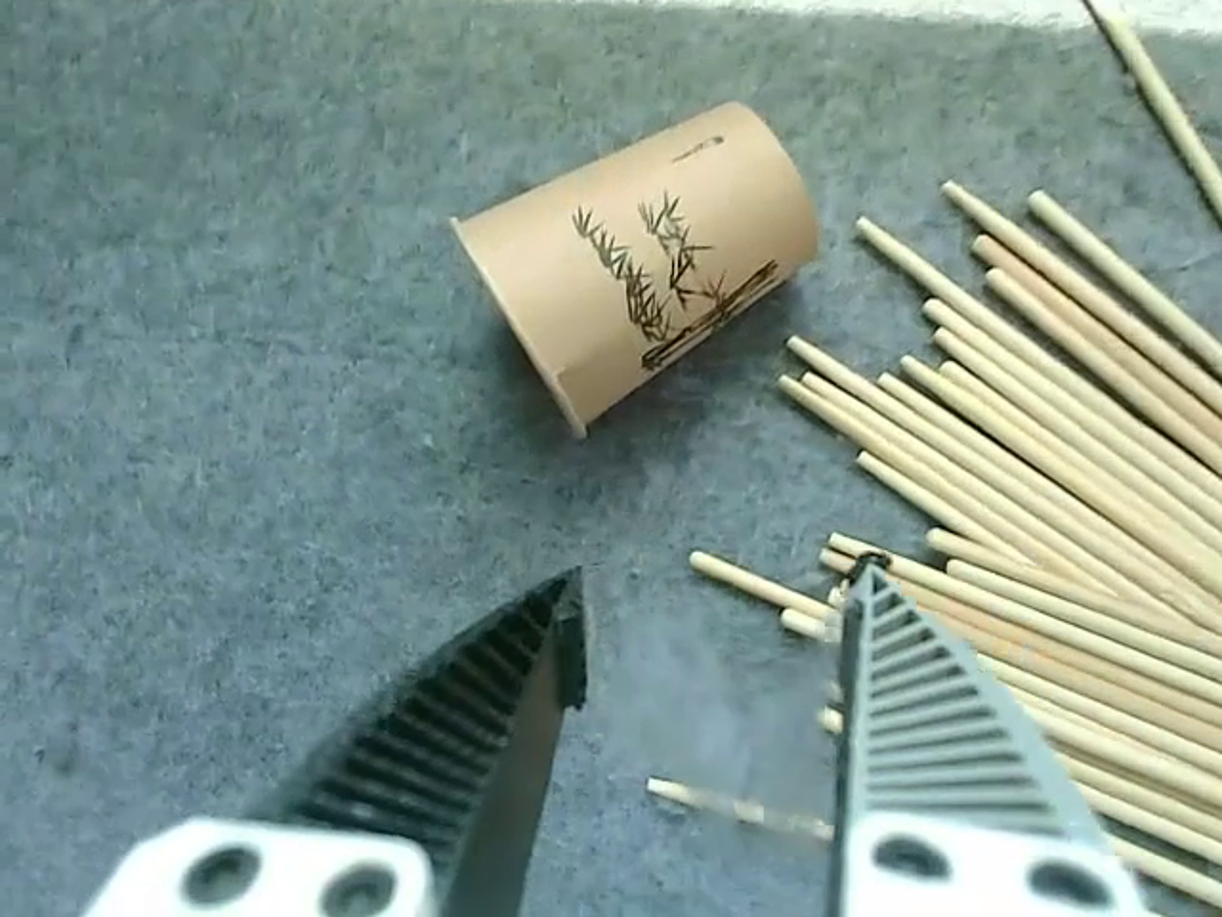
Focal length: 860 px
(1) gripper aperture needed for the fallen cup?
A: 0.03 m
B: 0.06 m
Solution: B
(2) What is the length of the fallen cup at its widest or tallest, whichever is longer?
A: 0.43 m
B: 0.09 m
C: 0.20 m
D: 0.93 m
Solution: B
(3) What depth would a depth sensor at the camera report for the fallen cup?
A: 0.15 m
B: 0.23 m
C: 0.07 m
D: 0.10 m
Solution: B
